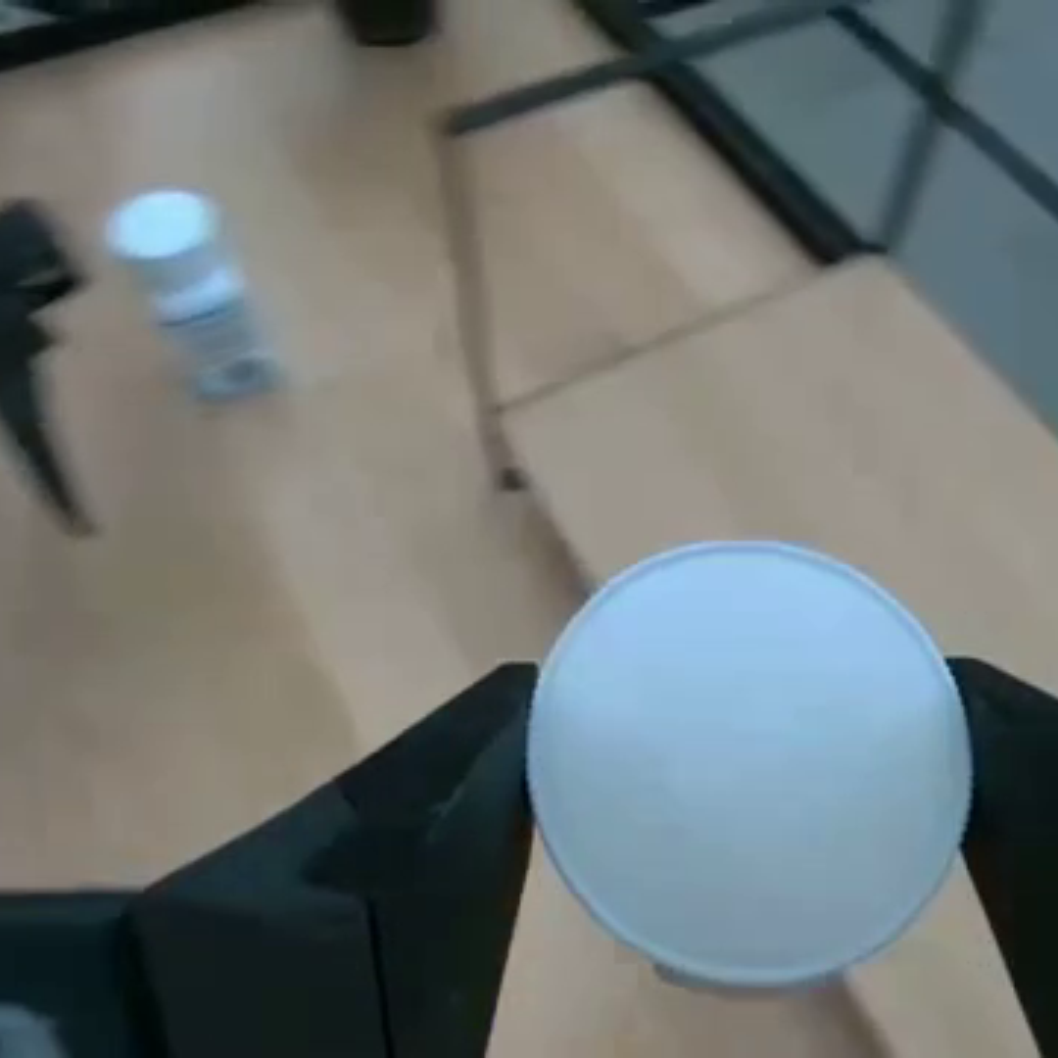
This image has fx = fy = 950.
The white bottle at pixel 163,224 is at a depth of three hundred seventy-four millimetres.
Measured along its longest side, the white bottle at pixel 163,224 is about ninety-one millimetres.
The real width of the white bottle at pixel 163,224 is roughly thirty-six millimetres.
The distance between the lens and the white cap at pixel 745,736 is ninety-seven millimetres.
